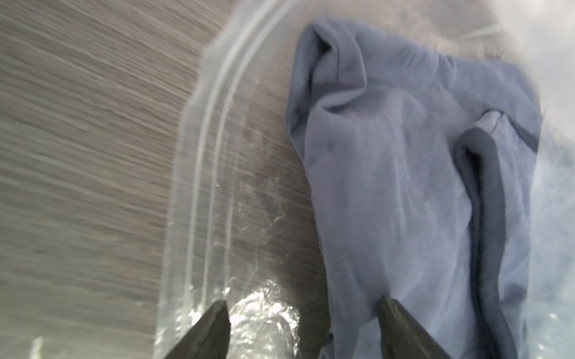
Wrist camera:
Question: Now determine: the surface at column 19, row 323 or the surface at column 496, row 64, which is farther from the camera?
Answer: the surface at column 496, row 64

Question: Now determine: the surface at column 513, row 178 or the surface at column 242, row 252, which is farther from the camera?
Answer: the surface at column 513, row 178

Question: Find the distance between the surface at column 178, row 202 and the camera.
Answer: around 11.4 cm

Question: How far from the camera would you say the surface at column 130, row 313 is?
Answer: around 10.3 cm

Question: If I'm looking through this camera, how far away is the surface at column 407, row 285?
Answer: around 10.5 cm

